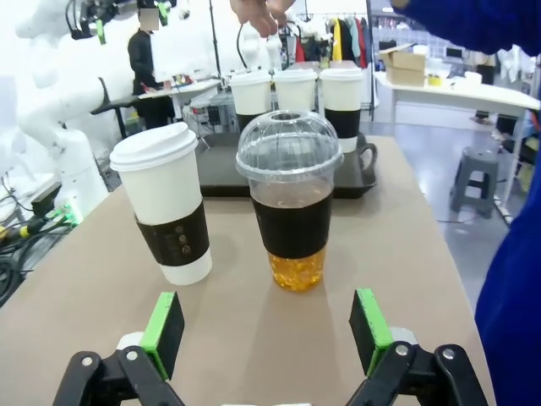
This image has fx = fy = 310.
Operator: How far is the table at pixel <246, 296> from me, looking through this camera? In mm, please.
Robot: 318 millimetres
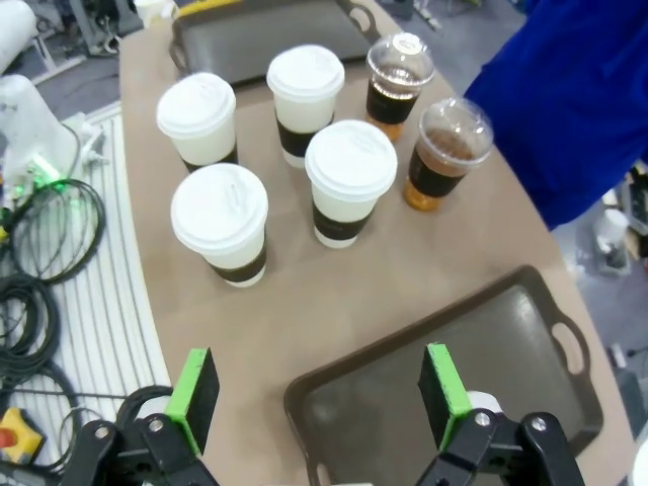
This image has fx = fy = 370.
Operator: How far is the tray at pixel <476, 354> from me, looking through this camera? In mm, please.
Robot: 438 millimetres
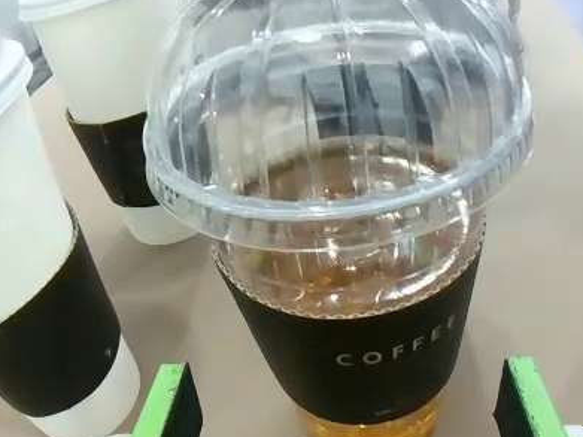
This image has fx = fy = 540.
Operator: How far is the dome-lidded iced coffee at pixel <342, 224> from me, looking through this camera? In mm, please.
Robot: 94 millimetres
